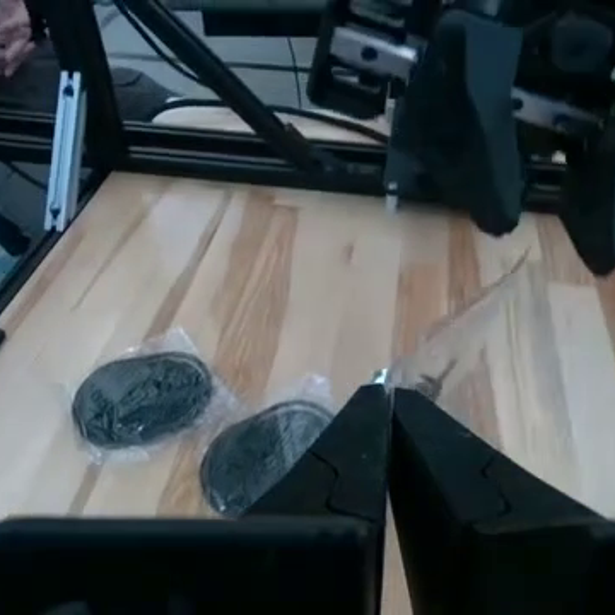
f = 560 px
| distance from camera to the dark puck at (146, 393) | 39.0 centimeters |
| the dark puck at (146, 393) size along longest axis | 9.6 centimeters |
